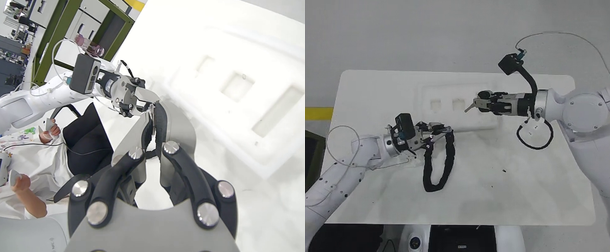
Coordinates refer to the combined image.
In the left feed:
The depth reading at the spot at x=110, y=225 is 5.8 cm.
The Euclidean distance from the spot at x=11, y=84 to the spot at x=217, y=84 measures 598.1 cm.
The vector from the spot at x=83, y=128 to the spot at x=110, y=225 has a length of 86.6 cm.
